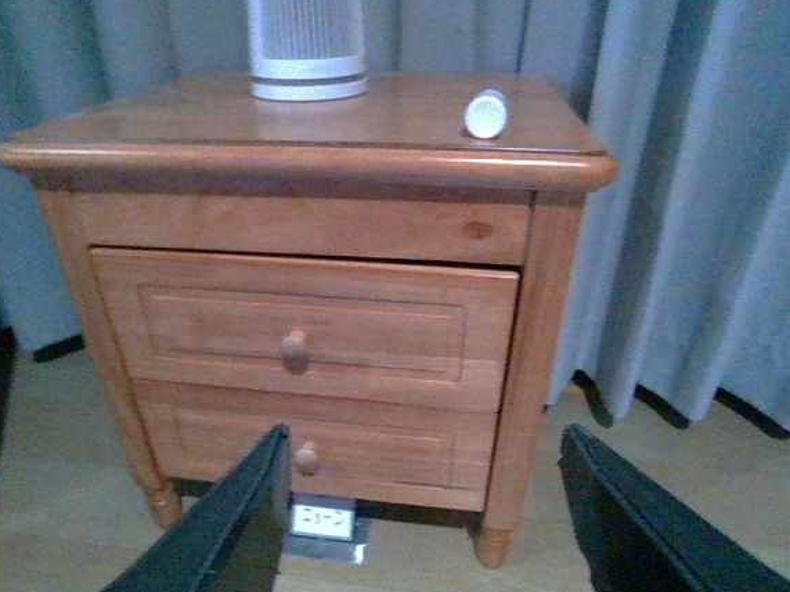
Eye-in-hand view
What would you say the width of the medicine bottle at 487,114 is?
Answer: Around 0.033m.
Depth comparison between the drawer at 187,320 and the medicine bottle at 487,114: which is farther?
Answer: The drawer.
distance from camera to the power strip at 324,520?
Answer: Around 0.690m.
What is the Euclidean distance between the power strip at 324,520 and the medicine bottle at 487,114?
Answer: Around 0.515m.
